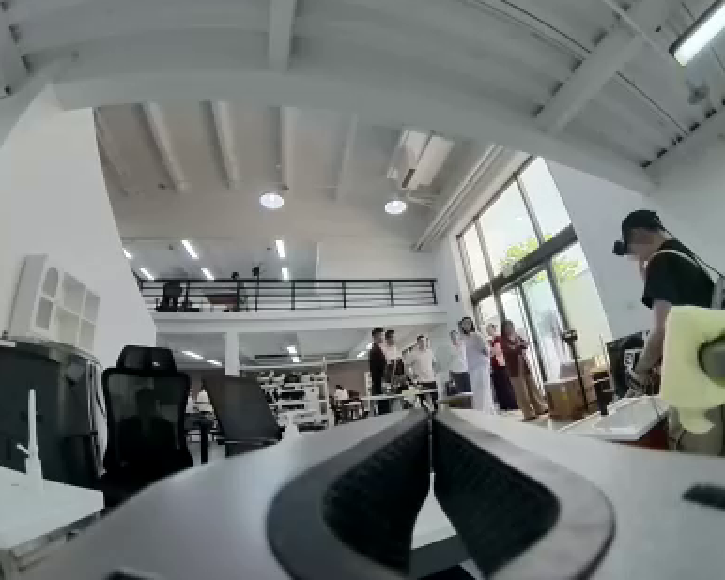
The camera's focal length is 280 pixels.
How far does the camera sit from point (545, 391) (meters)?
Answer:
3.33 m
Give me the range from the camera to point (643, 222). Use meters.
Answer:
0.86 m
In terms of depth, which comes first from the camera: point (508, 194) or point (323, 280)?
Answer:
point (508, 194)
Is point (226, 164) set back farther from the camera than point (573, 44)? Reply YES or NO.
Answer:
YES
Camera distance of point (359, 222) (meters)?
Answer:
7.34 m
